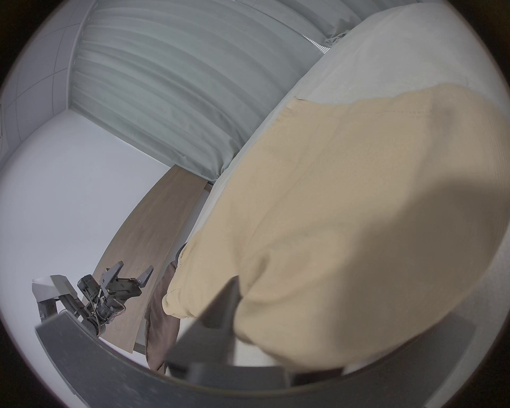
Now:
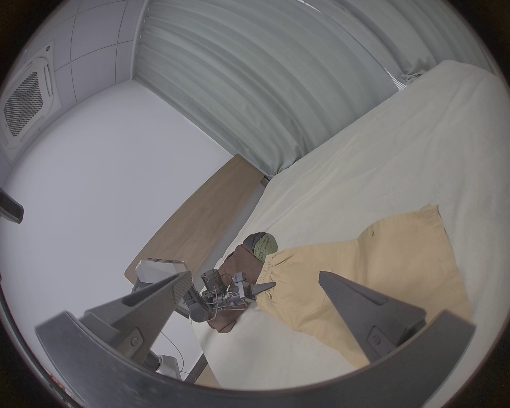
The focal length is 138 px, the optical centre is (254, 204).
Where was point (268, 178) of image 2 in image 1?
[211, 183]
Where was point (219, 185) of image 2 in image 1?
[156, 201]
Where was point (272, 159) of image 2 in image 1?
[211, 161]
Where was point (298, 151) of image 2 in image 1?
[234, 145]
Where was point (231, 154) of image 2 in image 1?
[168, 166]
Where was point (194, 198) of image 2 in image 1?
[130, 221]
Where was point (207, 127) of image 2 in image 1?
[139, 142]
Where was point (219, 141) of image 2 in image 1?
[153, 155]
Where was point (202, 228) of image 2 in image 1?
[143, 252]
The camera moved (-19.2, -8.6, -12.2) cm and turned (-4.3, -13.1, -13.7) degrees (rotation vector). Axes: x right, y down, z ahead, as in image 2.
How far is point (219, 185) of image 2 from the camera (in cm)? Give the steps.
In image 1: (156, 201)
Lens distortion: too large to triangulate
Depth ≈ 122.2 cm
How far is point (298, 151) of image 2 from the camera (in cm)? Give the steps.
In image 1: (234, 145)
Lens distortion: small
Without the rotation = (234, 145) rotated by (4.3, 13.1, 13.7) degrees = (282, 133)
Shift in y = 133 − 151 = -18 px
Pixels from centre = 133 − 204 = -71 px
Depth = (focal length × move down − pixels from centre × move ahead) / shift = (138 × (-8.6) − (-71) × (-12.2)) / (-18) = (-1186.8 − 866.2) / (-18) = -2053 / (-18) = 114.1 cm
